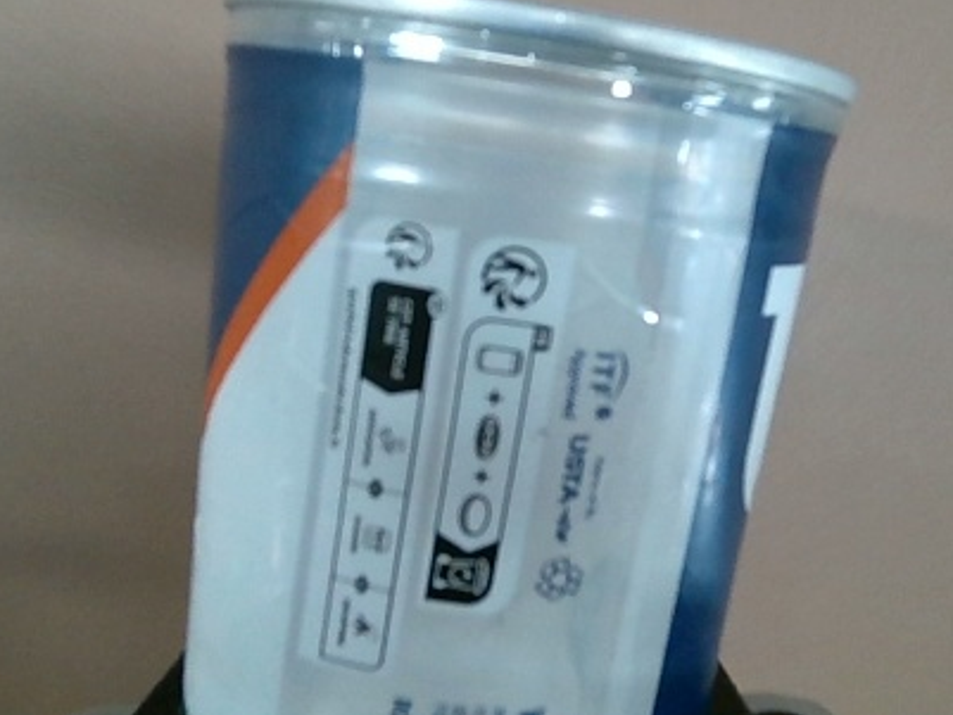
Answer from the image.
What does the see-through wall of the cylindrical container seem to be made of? Clear plastic
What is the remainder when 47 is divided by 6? Five
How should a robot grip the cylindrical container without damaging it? Grip it gently around its sides, using only light force so the thin wall doesn't get dented.
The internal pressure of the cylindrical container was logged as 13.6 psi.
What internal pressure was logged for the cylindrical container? The logged internal pressure was 13.6 psi.
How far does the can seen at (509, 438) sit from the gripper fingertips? 8.5 centimeters.
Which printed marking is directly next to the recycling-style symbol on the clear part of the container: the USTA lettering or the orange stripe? The USTA lettering
